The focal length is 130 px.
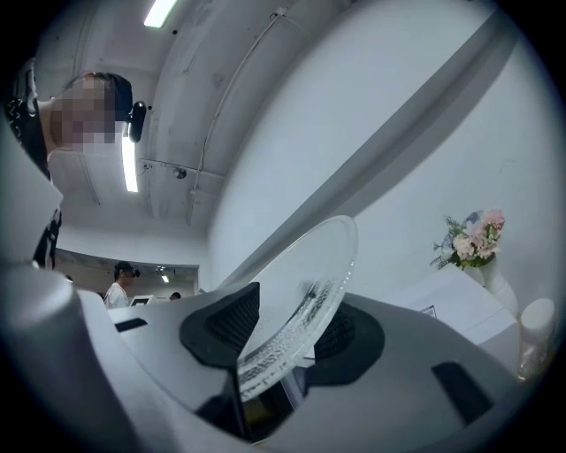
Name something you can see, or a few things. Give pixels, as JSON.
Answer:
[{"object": "plate", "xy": [310, 265]}]

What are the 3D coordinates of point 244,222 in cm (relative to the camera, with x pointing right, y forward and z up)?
(-36.2, 122.8, 0.8)

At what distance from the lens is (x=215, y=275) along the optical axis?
6.537 ft

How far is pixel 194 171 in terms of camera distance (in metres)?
1.90

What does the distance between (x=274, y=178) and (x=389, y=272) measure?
2.811ft

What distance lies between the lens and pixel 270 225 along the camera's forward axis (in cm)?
88.0

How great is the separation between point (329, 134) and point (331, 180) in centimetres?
24.2

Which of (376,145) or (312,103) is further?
(312,103)

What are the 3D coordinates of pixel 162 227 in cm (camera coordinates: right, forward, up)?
(-279.3, 247.1, -10.4)

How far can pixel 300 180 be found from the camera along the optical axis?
704mm

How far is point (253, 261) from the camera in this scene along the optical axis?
1.20 metres

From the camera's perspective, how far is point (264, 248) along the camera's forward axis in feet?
3.33

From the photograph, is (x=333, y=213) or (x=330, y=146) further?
(x=333, y=213)

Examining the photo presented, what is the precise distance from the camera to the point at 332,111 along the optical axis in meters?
0.56

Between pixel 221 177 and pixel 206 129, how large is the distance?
2.663 ft

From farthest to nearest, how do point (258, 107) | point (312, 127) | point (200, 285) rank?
point (200, 285) > point (258, 107) > point (312, 127)

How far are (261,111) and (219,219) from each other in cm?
169.0

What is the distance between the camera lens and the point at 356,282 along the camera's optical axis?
548 mm
